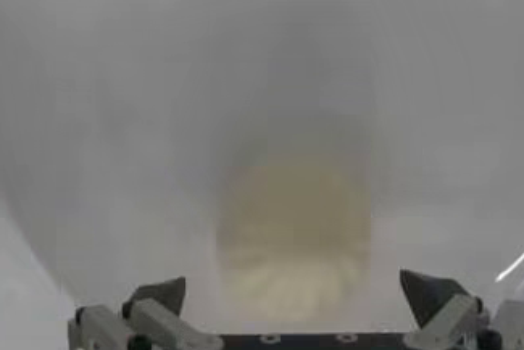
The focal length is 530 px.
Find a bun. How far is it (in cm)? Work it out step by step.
Location: (294, 231)
Edges: (294, 152), (294, 320)
Apparent size = 320 − 152 = 168 px
Physical size ≈ 8.9 cm
Distance = focal length × physical size ÷ apparent size = 530 × 8.9 ÷ 168 = 28.1 cm
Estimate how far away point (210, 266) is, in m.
0.27
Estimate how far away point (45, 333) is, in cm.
25.9
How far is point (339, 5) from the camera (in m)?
0.27
